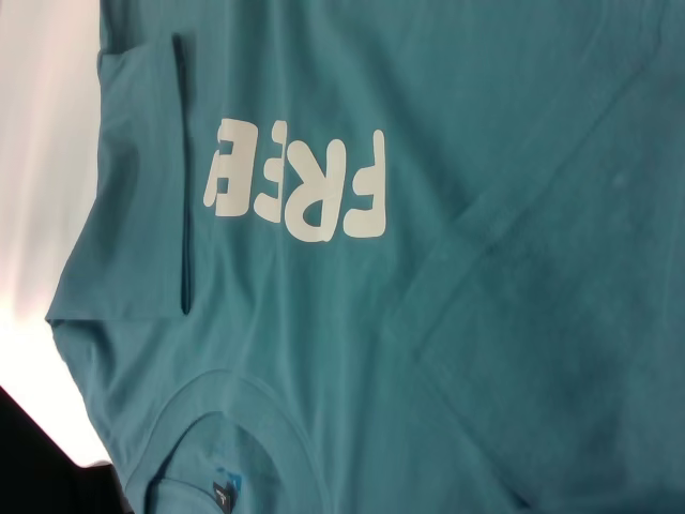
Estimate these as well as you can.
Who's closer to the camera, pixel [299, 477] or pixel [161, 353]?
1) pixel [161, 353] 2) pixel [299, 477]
2
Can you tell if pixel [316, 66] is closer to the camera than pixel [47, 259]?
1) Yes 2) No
1
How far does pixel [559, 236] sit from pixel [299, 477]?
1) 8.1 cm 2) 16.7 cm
2
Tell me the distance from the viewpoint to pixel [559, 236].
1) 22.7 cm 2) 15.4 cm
1
